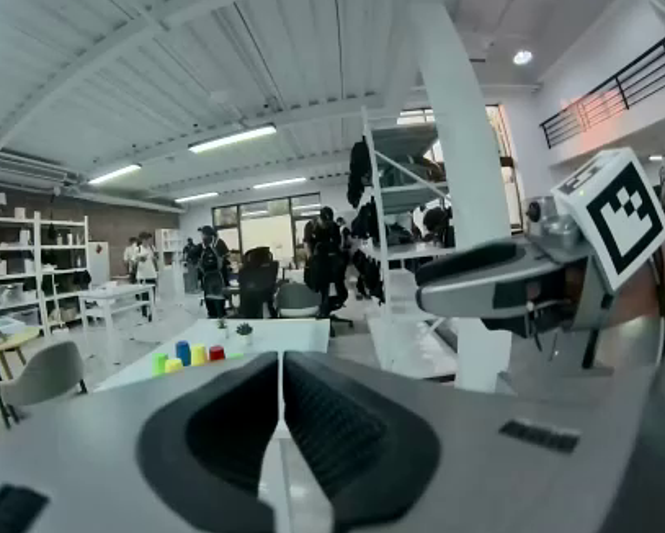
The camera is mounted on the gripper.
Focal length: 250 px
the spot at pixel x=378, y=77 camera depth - 8 feet
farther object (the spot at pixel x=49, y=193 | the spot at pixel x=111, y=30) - the spot at pixel x=49, y=193
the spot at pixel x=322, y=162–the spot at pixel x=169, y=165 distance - 9 feet
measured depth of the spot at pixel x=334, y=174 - 14 feet
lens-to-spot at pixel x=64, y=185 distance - 8 feet
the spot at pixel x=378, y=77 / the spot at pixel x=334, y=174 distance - 7 feet
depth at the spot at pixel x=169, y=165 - 11 feet
